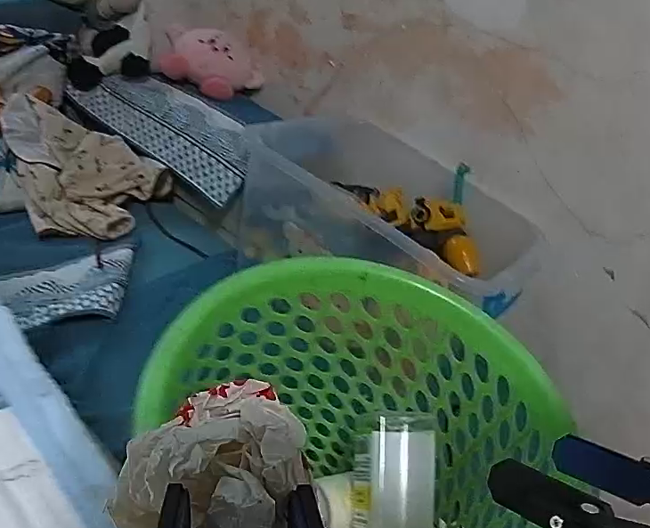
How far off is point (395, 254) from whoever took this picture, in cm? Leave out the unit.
70.0
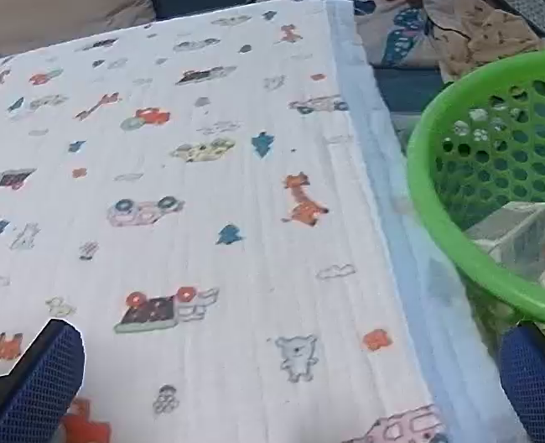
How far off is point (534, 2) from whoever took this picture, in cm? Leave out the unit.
100.9
